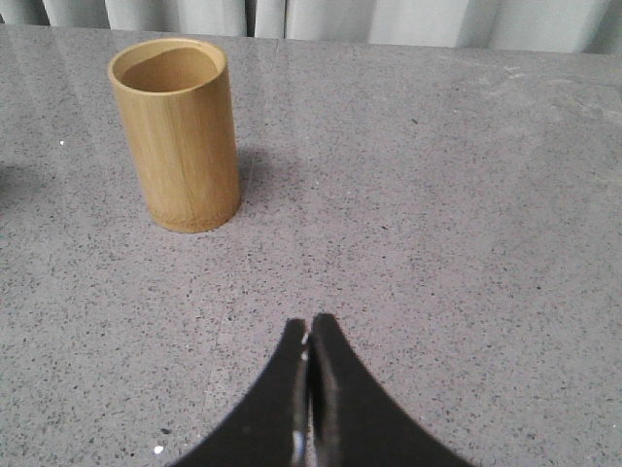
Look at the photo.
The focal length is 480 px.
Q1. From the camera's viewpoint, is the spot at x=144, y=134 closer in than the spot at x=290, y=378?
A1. no

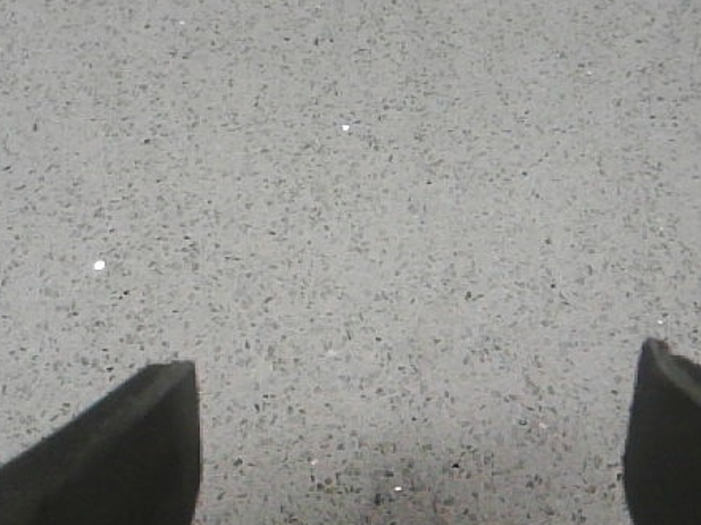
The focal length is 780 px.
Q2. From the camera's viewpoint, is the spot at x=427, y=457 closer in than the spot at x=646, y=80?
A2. yes

